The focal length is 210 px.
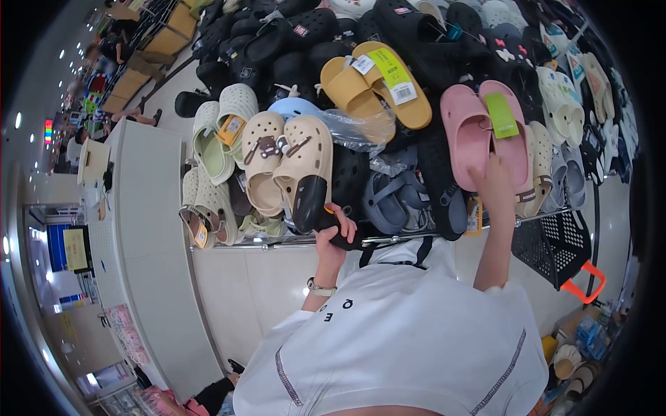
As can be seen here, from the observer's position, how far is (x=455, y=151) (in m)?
0.355

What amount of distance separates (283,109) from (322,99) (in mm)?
124

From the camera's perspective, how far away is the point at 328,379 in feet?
0.488

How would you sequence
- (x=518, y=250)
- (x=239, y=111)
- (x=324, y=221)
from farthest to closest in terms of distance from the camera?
(x=518, y=250) > (x=239, y=111) > (x=324, y=221)

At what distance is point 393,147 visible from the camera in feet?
1.716

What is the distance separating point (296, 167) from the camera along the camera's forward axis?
0.408 metres

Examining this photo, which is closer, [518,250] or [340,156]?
[340,156]

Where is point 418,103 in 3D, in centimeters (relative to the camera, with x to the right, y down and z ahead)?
(21.4, -22.9, 38.8)

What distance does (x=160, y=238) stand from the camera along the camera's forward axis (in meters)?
1.497

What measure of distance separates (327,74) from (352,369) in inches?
21.19

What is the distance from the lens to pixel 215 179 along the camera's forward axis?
0.562 metres

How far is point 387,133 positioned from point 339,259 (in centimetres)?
29.5

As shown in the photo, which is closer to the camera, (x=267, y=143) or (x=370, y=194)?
(x=267, y=143)

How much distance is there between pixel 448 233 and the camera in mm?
437

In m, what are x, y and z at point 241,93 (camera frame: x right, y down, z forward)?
(-0.228, -0.334, 0.522)

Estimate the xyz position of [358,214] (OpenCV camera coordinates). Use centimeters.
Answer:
(9.8, 1.4, 54.8)

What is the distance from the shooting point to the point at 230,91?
524 millimetres

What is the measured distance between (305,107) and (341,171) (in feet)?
0.634

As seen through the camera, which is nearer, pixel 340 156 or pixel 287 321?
pixel 287 321

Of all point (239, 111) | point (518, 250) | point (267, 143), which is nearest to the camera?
point (267, 143)

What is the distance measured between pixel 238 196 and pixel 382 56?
0.557 metres

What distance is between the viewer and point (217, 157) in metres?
0.544

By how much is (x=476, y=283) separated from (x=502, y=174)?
191 mm
